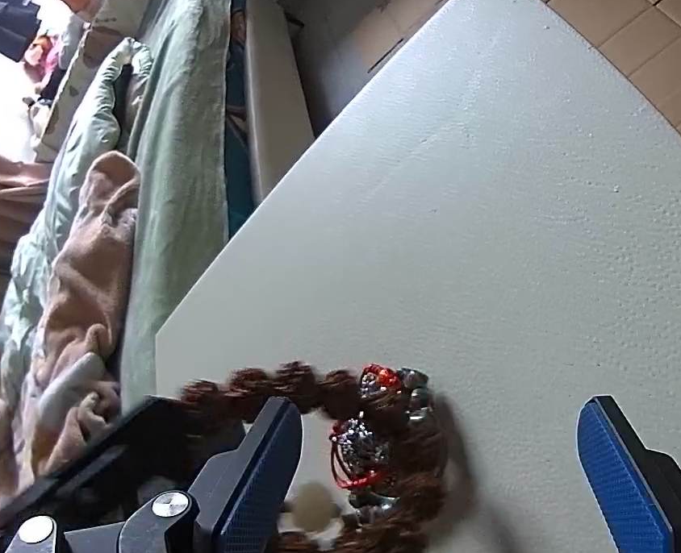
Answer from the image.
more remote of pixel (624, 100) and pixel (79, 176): Pixel (79, 176)
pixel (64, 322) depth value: 60.8 cm
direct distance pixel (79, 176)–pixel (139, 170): 22.2 cm
